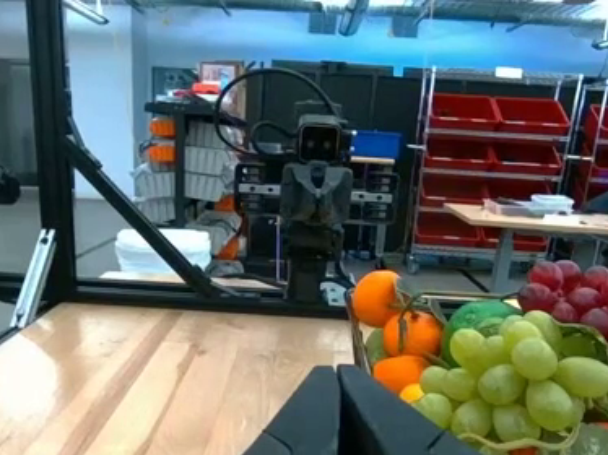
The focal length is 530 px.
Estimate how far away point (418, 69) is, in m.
4.569
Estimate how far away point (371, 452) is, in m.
0.075
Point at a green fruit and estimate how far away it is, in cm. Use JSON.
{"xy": [584, 376], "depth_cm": 22.4}
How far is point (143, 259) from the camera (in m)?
2.462
